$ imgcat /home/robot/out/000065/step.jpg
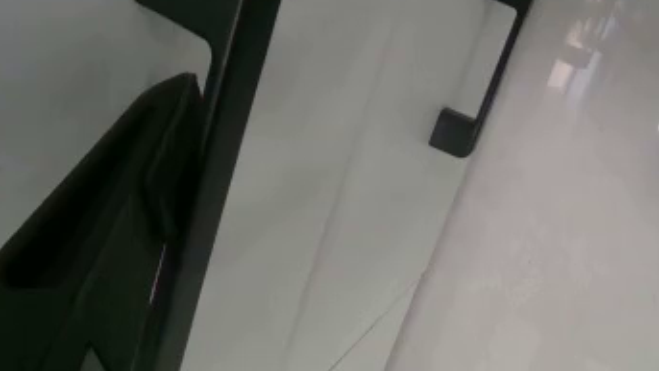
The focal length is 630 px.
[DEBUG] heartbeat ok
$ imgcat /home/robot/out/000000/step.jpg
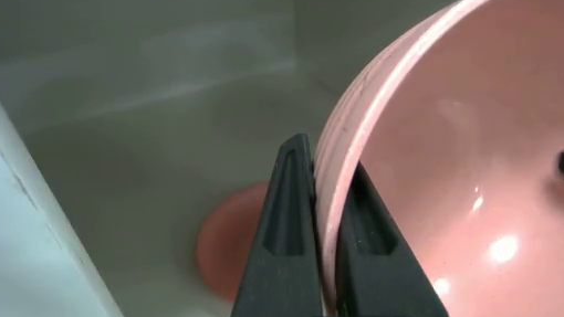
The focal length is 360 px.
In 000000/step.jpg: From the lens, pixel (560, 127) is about fourteen centimetres away.
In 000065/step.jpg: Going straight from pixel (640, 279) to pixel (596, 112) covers fourteen centimetres.
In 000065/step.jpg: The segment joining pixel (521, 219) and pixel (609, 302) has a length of nine centimetres.
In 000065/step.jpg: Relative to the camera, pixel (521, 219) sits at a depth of fifty centimetres.
